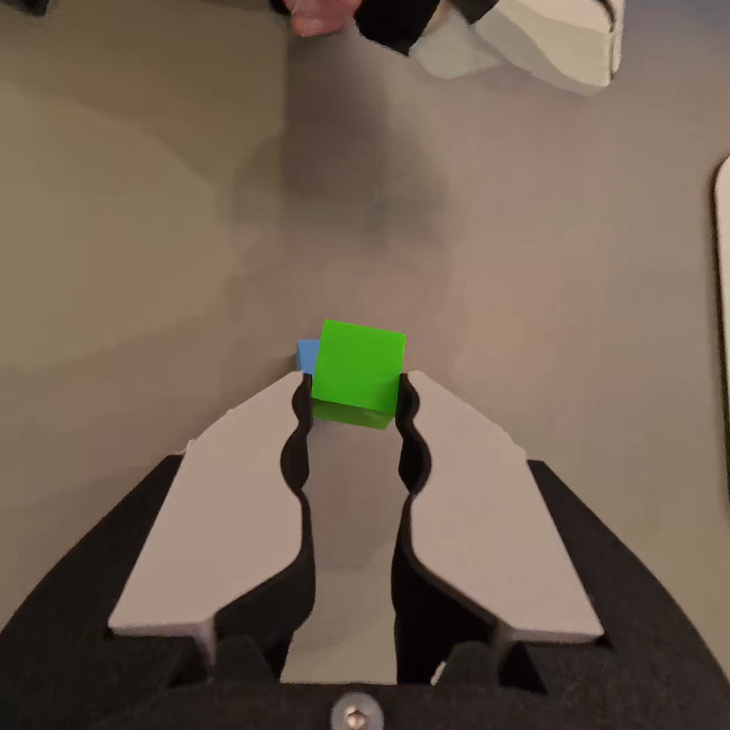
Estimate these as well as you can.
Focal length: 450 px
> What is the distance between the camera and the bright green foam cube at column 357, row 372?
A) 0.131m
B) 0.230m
A
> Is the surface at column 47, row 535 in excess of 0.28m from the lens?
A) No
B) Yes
A
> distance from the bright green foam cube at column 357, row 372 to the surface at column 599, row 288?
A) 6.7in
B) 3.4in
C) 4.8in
A
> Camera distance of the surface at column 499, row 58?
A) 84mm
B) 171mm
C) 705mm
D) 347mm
B
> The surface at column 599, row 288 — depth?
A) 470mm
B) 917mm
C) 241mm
C
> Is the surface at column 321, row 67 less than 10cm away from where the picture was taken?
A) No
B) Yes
A
